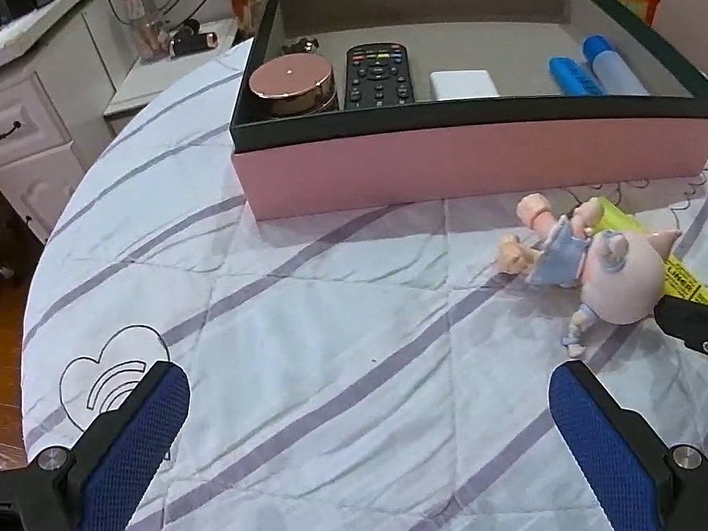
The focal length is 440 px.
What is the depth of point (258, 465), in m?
0.145
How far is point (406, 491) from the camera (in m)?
0.136
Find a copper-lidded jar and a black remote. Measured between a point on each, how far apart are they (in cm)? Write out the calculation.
Copper-lidded jar: pixel (295, 84), depth ~ 20.8 cm
Black remote: pixel (377, 67), depth ~ 28.0 cm
Gap in the image plane ~ 5.7 cm
Depth gap = 28.0 - 20.8 = 7.2 cm
Total distance = sqrt(gap in the image plane**2 + depth gap**2) = sqrt(5.7**2 + 7.2**2) = 9.2 cm
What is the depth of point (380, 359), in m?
0.172
